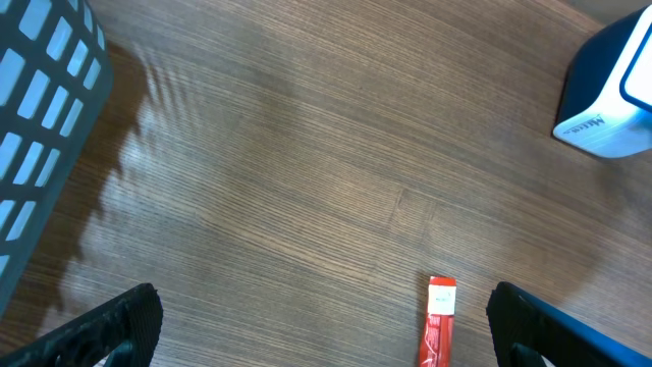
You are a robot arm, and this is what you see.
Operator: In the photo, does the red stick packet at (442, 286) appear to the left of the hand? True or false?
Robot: false
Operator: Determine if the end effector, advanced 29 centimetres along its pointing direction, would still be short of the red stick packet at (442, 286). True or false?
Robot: false
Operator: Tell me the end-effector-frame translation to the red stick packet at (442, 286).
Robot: right 11.0 centimetres, down 15.1 centimetres and forward 16.5 centimetres
